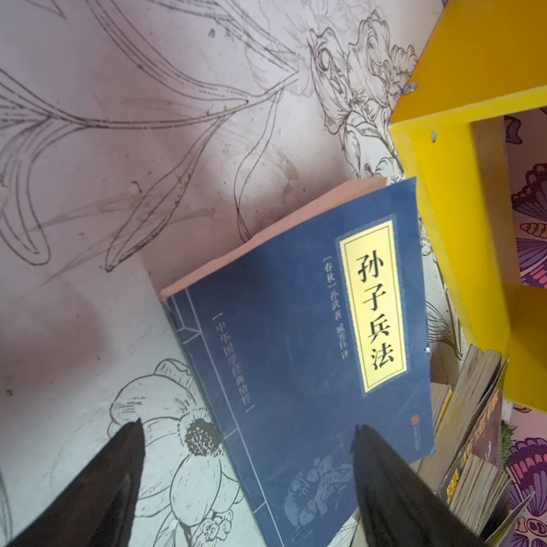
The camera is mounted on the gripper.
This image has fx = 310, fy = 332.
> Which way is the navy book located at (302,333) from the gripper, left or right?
Right
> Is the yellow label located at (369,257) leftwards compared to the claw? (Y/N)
N
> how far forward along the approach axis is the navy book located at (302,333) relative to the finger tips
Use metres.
Around 0.058 m
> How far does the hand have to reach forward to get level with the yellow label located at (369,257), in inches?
Around 3.1 in
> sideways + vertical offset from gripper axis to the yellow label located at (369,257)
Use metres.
0.064 m right, then 0.022 m up
